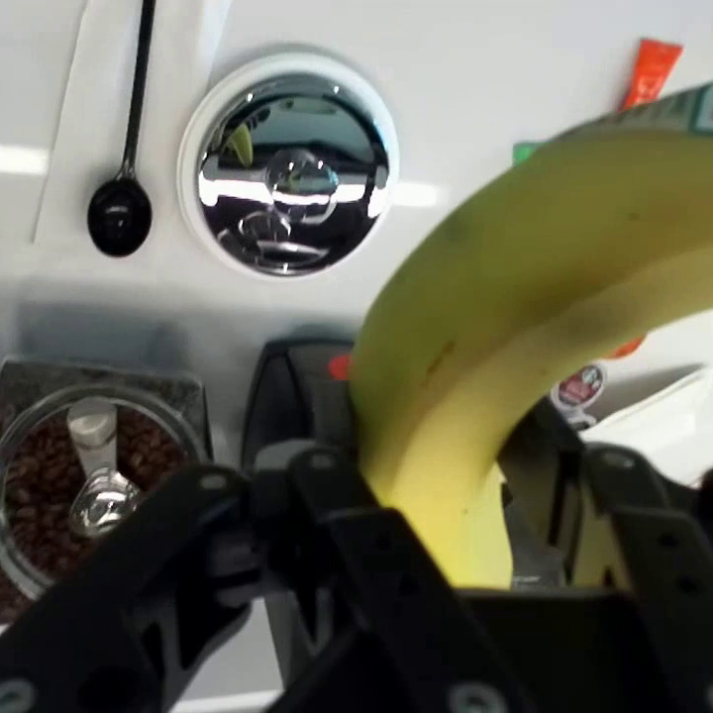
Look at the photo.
Could you tell me the width of the shiny round lid at pixel <298, 152>, in mm? My estimate is 129 mm.
